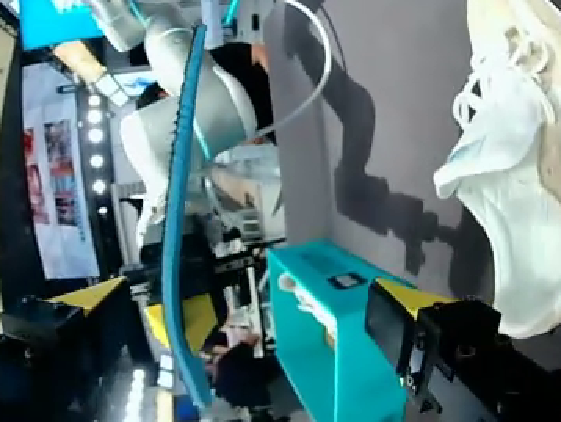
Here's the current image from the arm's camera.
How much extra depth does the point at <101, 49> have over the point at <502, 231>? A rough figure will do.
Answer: 5.0 metres.
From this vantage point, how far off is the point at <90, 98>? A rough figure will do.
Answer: 5.4 metres.
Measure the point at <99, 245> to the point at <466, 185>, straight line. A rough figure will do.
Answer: 6.9 metres.
